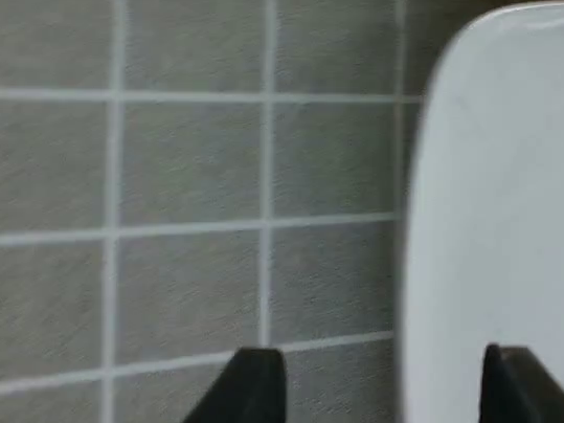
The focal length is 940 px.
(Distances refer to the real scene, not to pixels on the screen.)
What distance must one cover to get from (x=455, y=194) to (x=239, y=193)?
0.076 m

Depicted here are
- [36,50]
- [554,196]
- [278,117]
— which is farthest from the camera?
[554,196]

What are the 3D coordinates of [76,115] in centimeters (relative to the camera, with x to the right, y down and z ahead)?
(-6.0, -2.8, 27.9)

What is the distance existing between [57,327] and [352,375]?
0.096 m

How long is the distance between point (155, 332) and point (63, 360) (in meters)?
0.027

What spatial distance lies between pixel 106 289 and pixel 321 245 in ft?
0.230

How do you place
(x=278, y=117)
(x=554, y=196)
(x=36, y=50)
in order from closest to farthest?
(x=36, y=50), (x=278, y=117), (x=554, y=196)

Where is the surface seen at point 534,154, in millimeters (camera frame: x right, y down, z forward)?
(91, -20, 334)

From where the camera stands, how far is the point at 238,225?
298 millimetres

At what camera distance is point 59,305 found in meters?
0.278

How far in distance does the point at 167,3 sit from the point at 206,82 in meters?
0.026

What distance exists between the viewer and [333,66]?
31.0 cm

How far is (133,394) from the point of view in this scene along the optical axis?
28.6cm

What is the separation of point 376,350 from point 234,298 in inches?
2.09

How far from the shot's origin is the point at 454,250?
322 millimetres

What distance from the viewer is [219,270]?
0.971 ft

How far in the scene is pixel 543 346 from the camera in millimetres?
337

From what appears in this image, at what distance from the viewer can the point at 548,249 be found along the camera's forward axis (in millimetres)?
337

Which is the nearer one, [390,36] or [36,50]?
[36,50]

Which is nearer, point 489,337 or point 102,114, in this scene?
point 102,114

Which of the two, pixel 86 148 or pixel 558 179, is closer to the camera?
pixel 86 148

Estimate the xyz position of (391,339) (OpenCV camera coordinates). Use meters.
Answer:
(0.037, 0.043, 0.319)

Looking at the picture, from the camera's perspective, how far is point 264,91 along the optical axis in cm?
30.1
